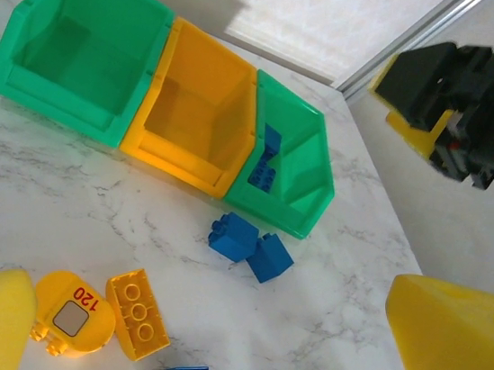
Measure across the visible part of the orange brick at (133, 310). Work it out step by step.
Real size ≈ 6.4 cm
Edge pixels: (121, 275), (149, 354)
Size in pixels = √((149 - 121)² + (354 - 275)²) = 84 px
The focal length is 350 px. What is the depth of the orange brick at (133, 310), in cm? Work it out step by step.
Distance = focal length × real size / size in pixels = 350 × 6.4 / 84 = 26.7 cm
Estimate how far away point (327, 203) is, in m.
0.416
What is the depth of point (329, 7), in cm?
62.0
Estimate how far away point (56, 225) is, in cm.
29.4
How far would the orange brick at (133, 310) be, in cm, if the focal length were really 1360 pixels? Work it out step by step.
Distance = focal length × real size / size in pixels = 1360 × 6.4 / 84 = 103.6 cm
